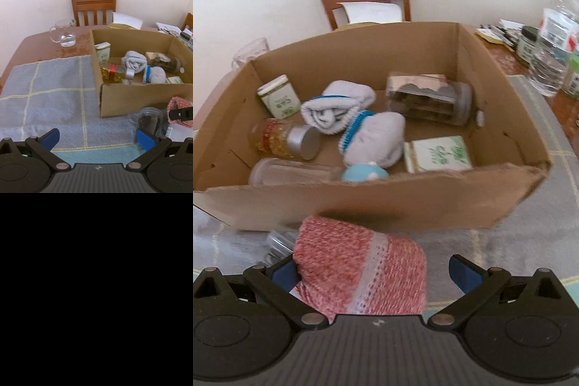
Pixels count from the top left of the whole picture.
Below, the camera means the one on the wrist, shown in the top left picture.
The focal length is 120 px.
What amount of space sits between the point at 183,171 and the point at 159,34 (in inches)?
15.74

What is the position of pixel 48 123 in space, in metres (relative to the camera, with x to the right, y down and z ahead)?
(-0.105, 0.058, 0.251)

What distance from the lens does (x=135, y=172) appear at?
53 mm

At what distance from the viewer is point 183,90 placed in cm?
20.1

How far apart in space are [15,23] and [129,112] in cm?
127.1

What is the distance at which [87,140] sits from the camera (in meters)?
0.23

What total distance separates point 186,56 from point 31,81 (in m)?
0.48

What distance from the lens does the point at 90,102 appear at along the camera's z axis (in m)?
0.29

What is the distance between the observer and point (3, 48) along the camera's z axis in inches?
39.26

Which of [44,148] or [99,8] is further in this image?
[99,8]

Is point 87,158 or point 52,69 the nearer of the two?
point 87,158

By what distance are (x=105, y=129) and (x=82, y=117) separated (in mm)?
55

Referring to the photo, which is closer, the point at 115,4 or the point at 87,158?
the point at 87,158

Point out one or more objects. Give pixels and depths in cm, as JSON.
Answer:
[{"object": "grey checked cloth", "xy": [47, 95], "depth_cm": 29.7}, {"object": "dark-filled jar", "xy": [150, 120], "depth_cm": 21.4}]

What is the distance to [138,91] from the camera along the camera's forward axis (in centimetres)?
19.2

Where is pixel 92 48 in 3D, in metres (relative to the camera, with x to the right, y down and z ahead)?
(-0.008, -0.099, 0.239)

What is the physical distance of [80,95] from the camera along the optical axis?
298 millimetres

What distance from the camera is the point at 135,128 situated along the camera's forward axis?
0.25 m
